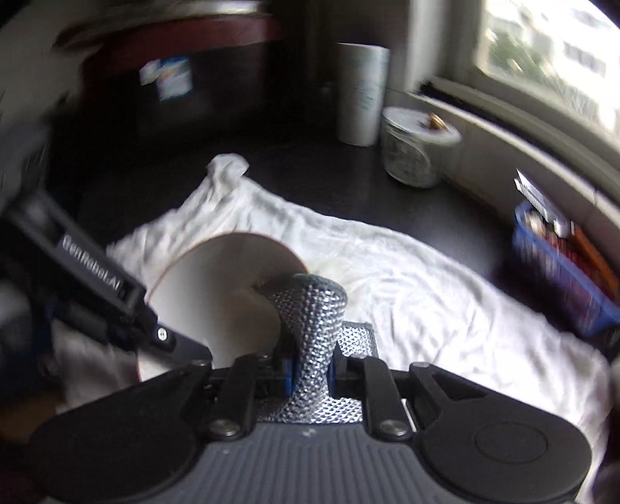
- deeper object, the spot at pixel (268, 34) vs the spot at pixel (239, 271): The spot at pixel (268, 34)
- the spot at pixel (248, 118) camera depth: 17.5 inches
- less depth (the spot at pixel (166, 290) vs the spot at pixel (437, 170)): The spot at pixel (166, 290)
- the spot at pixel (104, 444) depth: 1.5 inches
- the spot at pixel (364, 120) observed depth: 16.0 inches
